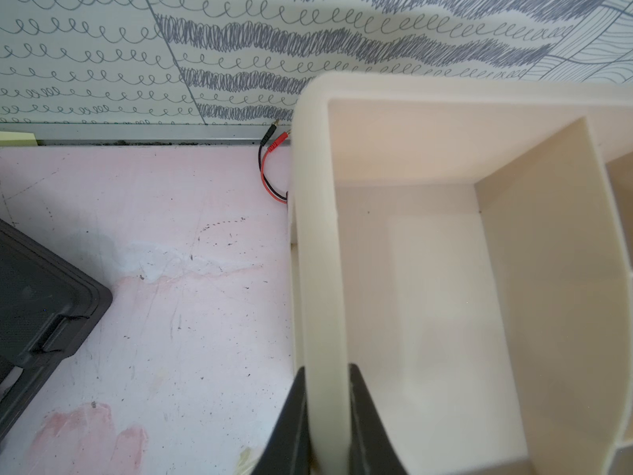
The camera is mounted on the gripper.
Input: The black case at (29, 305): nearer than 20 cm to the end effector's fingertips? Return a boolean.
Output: False
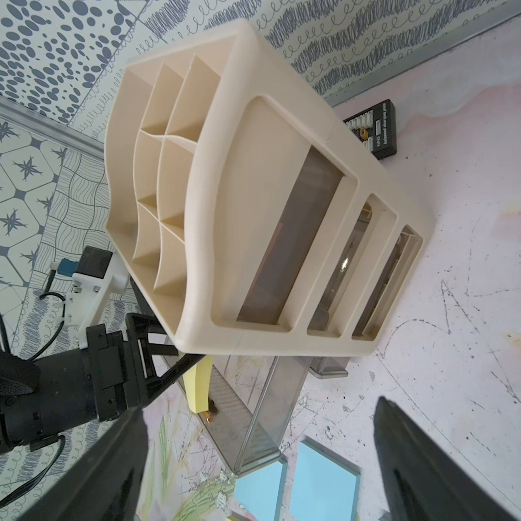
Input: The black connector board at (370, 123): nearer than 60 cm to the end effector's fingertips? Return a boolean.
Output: True
